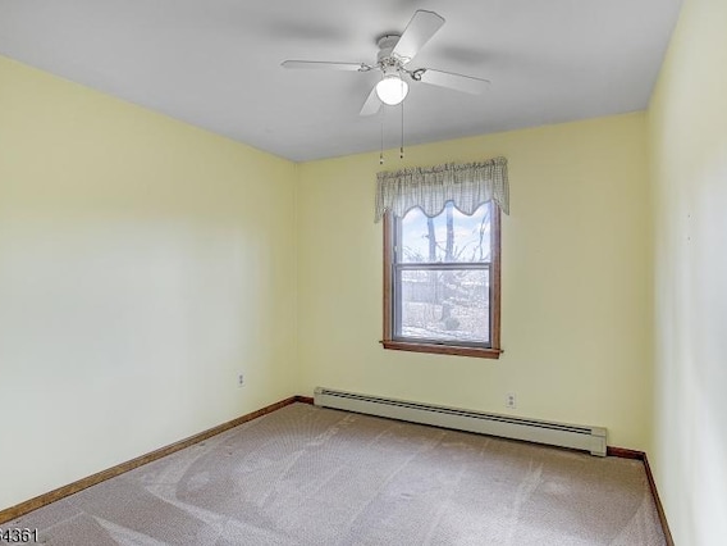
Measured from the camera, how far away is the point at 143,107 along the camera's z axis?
3.15 meters

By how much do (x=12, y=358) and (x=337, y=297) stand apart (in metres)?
2.56

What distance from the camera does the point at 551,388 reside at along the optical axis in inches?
133

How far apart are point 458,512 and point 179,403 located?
7.33 ft

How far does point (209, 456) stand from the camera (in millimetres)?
3238

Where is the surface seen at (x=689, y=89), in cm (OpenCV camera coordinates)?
(137, -77, 178)

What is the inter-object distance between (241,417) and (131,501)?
1.39 meters

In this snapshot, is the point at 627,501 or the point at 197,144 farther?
the point at 197,144

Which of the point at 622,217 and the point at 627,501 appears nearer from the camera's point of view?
the point at 627,501

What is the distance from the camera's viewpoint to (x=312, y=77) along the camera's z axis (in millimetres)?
2657

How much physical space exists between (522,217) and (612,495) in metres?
2.03

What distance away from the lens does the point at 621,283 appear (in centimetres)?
314

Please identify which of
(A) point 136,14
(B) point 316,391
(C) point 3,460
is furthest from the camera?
(B) point 316,391

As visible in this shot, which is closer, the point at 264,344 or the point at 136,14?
the point at 136,14

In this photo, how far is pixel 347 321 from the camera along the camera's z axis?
4353 mm

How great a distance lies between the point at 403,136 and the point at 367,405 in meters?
2.48

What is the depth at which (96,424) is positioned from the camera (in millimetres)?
2892

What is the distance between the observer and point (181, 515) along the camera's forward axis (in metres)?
2.46

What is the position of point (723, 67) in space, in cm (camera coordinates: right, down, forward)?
(114, -65, 134)

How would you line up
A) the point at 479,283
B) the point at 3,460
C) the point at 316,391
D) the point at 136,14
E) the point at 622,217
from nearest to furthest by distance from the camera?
the point at 136,14 → the point at 3,460 → the point at 622,217 → the point at 479,283 → the point at 316,391

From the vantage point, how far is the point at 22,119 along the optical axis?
2.54 metres

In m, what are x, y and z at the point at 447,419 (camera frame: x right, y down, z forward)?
(0.72, 1.26, 3.73)

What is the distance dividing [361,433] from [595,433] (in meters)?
1.81
